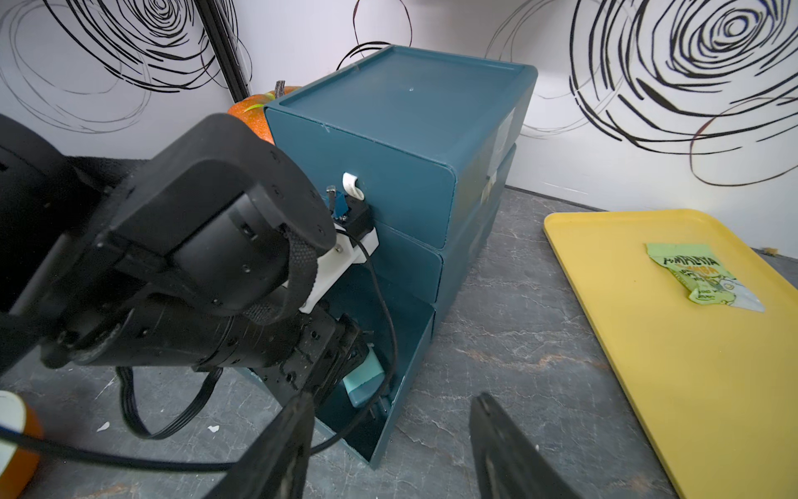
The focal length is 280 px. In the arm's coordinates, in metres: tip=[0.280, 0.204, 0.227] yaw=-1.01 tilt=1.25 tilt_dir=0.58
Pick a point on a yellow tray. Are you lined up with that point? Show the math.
Yellow tray: pixel (705, 362)
Where the gripper would land if lowered vertically: (406, 495)
Error right in the picture ≈ 0.335 m
Error up in the picture ≈ 0.108 m
Picture right, in the arm's axes = (cos(yaw), sin(yaw)) = (cos(-1.01), sin(-1.01)) = (0.532, -0.847)
Picture up, in the arm's axes = (-sin(yaw), cos(yaw)) = (0.847, 0.532)
Move = error right × picture right + error up × picture up = 0.335 × (0.532, -0.847) + 0.108 × (0.847, 0.532) = (0.270, -0.226) m
Target = tip + move = (0.280, 0.204) + (0.270, -0.226) = (0.550, -0.022) m
Distance to move = √(0.270² + (-0.226)²) = 0.352 m
Lined up (within 0.02 m)? 0.352 ≥ 0.02, so no
